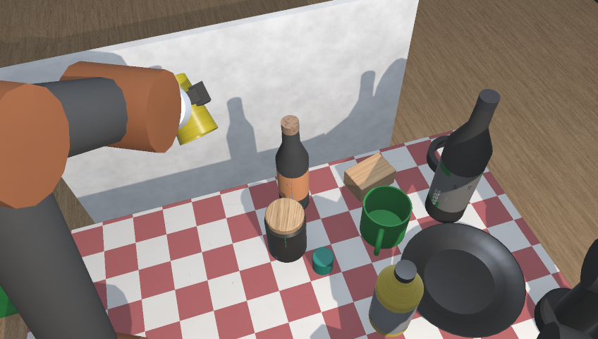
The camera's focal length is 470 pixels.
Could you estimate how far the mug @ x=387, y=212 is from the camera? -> approx. 917 mm
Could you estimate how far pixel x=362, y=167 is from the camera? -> approx. 936 mm
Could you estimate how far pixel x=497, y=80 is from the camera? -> approx. 2430 mm
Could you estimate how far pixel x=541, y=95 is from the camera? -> approx. 2354 mm
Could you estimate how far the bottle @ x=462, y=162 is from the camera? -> approx. 759 mm
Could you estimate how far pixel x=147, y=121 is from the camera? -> approx. 497 mm
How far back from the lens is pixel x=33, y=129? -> approx. 359 mm
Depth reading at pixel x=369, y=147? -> approx. 1507 mm
